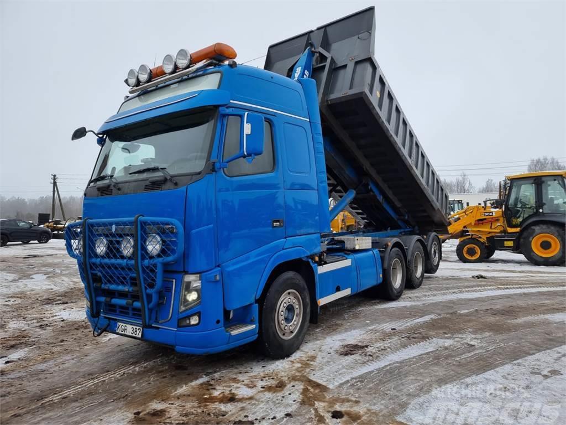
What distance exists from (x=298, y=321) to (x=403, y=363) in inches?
47.6

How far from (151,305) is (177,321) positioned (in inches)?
11.3

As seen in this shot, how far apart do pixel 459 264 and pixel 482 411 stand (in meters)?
10.1

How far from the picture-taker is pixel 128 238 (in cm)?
355

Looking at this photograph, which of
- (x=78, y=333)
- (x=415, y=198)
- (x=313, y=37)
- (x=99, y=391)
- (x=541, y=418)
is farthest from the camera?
(x=415, y=198)

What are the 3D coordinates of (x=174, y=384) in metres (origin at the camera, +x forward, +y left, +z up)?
(3.62, 1.04, -1.64)

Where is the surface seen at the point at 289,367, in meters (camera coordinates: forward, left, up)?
(3.96, -0.07, -1.61)

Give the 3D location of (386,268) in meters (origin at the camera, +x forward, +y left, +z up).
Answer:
(6.71, -1.83, -0.98)

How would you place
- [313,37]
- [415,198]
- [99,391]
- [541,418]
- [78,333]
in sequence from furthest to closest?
1. [415,198]
2. [313,37]
3. [78,333]
4. [99,391]
5. [541,418]

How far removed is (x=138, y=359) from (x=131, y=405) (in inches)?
45.8

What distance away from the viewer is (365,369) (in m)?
3.86

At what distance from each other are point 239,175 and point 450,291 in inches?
226

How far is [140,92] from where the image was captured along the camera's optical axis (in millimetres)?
4465

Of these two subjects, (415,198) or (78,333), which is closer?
(78,333)

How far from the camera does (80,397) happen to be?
11.2ft

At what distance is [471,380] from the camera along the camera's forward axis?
3.60 meters

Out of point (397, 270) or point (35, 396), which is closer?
point (35, 396)

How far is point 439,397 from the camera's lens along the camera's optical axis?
329cm

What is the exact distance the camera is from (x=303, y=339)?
14.7ft

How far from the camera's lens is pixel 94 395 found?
3.43 m

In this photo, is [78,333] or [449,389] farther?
[78,333]

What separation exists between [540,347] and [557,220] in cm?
818

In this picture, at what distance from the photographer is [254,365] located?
13.2 ft
